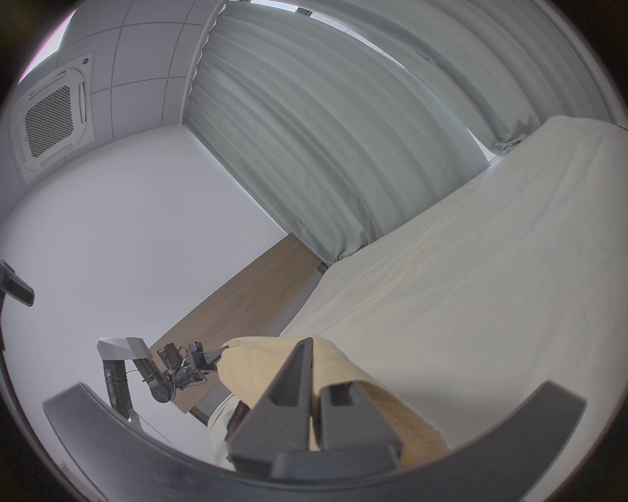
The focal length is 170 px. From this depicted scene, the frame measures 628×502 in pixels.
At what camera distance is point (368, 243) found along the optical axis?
124.1 cm

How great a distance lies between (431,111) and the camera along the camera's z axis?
607 millimetres

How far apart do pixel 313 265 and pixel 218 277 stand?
79.1 centimetres

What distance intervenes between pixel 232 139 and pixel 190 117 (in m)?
0.88

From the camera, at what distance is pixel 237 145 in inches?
51.81

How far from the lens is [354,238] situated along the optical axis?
4.222ft

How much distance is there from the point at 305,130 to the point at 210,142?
1165mm

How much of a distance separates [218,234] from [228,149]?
0.87m

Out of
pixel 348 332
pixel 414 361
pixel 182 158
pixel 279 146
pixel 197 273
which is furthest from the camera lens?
pixel 182 158

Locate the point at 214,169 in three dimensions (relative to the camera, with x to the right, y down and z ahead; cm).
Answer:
(-101.2, -84.0, 148.4)

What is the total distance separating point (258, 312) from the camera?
42.01 inches

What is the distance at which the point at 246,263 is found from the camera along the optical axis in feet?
4.08

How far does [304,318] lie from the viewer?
944 mm

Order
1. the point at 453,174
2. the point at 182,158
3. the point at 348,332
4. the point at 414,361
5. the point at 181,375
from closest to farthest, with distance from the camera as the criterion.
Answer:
the point at 414,361 < the point at 181,375 < the point at 348,332 < the point at 453,174 < the point at 182,158

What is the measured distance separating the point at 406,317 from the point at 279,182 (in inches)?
52.54

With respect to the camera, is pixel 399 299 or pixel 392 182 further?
pixel 392 182

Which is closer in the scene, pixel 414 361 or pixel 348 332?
pixel 414 361

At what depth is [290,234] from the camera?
1.53 meters

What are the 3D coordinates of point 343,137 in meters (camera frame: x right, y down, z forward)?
(0.185, -0.706, 0.925)

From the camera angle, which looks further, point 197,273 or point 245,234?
point 245,234

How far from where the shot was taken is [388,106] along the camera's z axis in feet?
2.31

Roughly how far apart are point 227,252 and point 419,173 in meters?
1.40

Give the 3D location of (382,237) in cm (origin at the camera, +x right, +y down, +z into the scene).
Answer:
(47.8, -9.3, 111.8)
